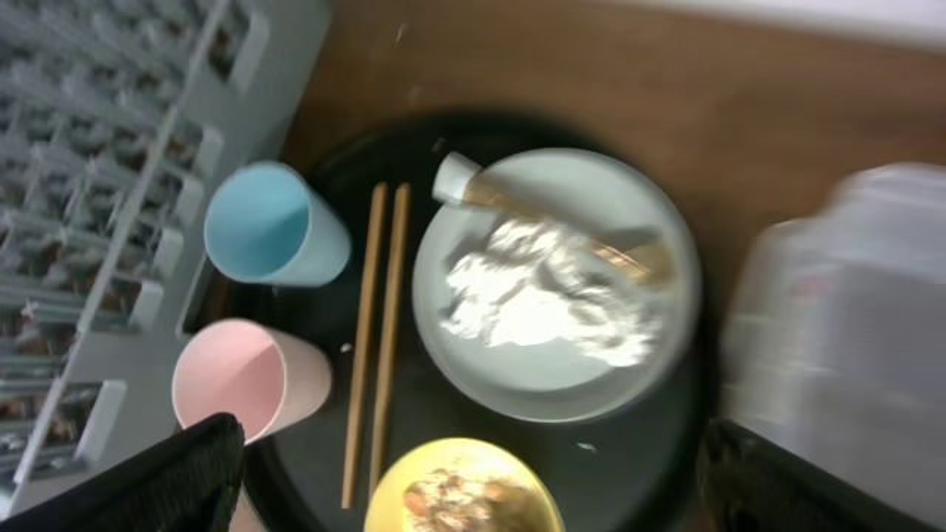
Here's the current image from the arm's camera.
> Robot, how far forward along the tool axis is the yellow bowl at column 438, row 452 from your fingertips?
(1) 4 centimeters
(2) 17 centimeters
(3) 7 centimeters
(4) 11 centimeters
(2)
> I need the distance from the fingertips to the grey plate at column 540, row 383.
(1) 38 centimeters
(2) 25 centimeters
(2)
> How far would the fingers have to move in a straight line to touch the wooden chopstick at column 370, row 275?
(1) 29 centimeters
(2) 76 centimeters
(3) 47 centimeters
(1)
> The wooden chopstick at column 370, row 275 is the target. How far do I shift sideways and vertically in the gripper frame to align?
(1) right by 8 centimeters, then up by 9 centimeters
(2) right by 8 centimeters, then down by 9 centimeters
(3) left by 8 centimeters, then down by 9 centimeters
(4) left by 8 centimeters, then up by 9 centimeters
(3)
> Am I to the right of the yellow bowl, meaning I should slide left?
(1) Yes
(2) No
(1)
